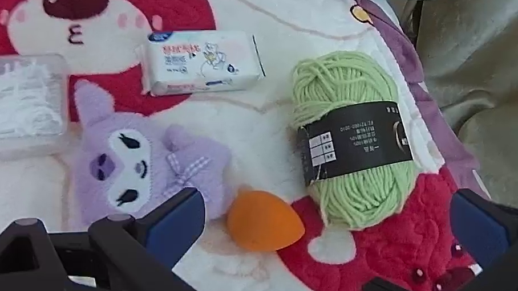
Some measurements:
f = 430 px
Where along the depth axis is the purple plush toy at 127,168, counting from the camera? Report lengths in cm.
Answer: 22.0 centimetres from the camera.
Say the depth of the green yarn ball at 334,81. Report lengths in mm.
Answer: It's 284 millimetres away.
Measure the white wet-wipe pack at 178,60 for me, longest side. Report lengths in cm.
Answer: Probably 8.9 centimetres.
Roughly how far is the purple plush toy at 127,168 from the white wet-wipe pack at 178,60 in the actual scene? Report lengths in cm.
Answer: Best guess: 9.5 centimetres.
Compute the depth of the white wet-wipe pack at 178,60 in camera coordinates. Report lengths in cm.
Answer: Maybe 28.8 centimetres.
